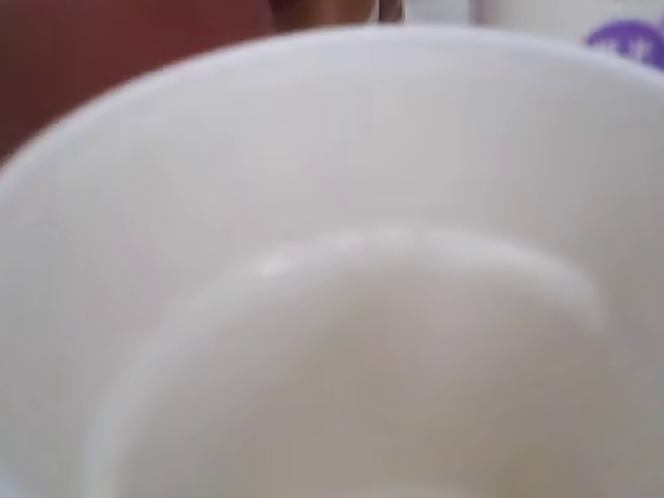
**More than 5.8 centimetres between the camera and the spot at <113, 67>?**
Yes.

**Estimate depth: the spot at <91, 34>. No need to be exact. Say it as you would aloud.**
Thirteen centimetres.

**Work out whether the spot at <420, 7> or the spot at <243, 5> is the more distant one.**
The spot at <420, 7>.

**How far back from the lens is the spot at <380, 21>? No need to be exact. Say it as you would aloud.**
Twenty-four centimetres.

